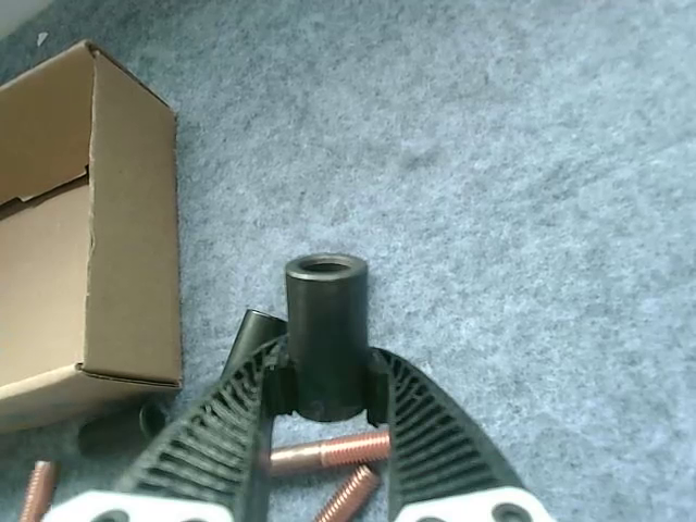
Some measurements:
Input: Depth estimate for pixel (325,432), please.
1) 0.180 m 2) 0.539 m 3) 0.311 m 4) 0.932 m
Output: 1
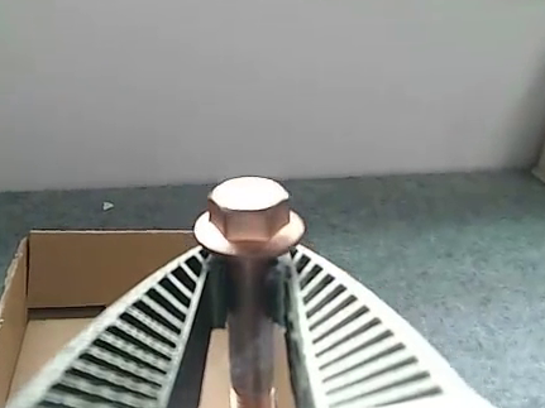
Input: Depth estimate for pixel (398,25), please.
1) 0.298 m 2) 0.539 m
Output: 2
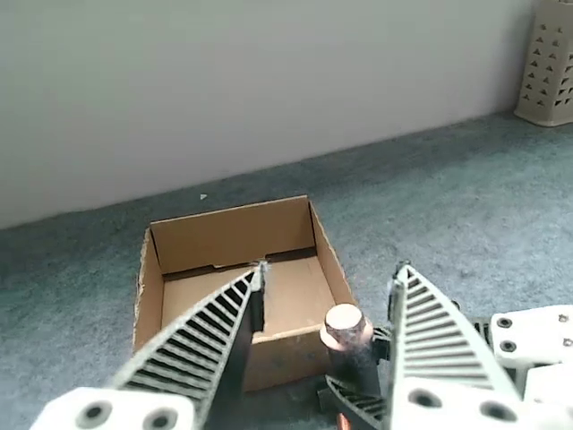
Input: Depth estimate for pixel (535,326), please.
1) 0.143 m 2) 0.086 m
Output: 1
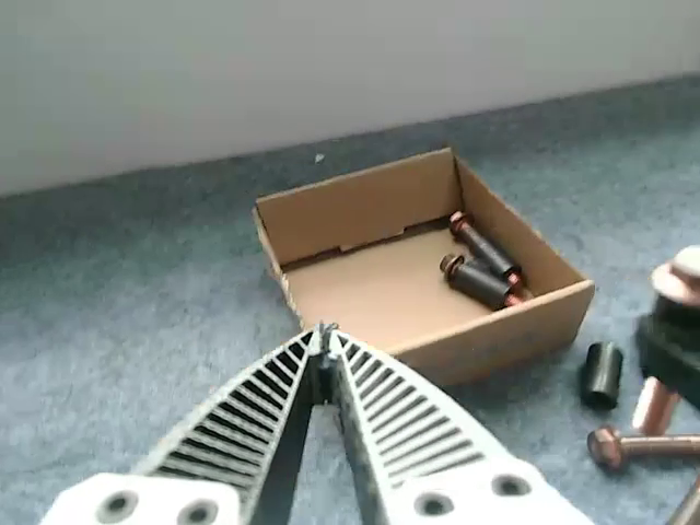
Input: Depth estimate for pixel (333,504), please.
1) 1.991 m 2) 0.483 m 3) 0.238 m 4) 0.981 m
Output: 3
